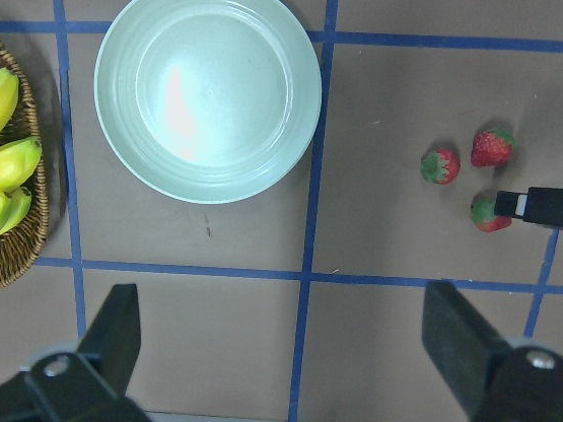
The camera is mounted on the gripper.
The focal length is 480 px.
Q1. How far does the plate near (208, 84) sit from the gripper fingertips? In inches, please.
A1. 11.6in.

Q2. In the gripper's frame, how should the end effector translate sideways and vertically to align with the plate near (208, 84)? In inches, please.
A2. Left: 2.0in / up: 2.5in.

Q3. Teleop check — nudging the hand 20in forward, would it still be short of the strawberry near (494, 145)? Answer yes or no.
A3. No.

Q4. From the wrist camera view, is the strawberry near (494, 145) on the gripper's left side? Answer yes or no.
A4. No.

